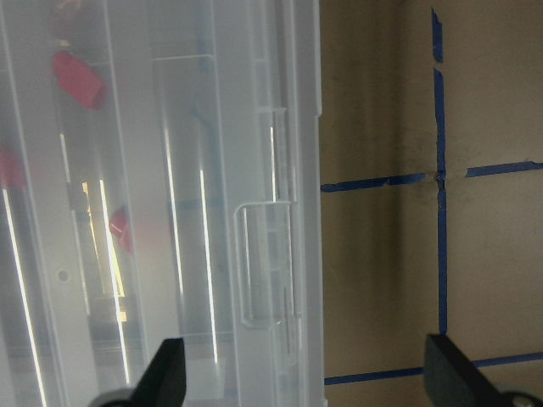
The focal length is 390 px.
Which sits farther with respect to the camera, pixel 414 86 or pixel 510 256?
pixel 510 256

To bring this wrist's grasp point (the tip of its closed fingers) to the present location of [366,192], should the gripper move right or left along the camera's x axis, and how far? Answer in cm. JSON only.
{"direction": "right", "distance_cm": 8.9}

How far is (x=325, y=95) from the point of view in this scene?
411 millimetres

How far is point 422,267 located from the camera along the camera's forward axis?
0.453 m

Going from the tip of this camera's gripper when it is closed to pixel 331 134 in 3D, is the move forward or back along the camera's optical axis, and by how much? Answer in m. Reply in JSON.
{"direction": "forward", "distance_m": 0.260}

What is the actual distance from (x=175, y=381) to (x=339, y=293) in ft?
1.133

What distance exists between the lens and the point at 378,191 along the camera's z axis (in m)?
0.434

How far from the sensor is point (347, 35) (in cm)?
39.9

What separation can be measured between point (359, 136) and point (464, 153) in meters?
0.118

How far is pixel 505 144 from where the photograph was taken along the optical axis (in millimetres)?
427

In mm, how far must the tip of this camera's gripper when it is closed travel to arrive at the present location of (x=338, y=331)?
327

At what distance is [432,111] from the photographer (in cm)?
41.7

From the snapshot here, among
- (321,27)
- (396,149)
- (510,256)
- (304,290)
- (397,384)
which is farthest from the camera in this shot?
(397,384)

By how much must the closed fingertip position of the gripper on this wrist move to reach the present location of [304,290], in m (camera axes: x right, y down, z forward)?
(0.007, -0.001, 0.099)

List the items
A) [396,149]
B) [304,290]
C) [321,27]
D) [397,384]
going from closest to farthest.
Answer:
1. [304,290]
2. [321,27]
3. [396,149]
4. [397,384]

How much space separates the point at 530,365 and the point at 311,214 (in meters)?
0.423

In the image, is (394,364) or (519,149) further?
(394,364)

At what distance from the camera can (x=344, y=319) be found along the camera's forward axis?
0.463 metres

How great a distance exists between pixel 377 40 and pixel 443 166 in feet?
0.500

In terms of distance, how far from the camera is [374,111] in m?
0.416

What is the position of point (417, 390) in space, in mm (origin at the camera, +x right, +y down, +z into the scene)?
(175, 236, 485)

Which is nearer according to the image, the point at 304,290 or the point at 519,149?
the point at 304,290

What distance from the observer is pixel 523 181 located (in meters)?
0.436

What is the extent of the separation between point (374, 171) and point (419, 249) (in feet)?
0.349

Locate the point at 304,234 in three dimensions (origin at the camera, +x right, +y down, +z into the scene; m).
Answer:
(0.018, 0.021, 0.250)

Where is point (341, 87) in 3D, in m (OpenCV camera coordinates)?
(0.068, -0.118, 0.410)
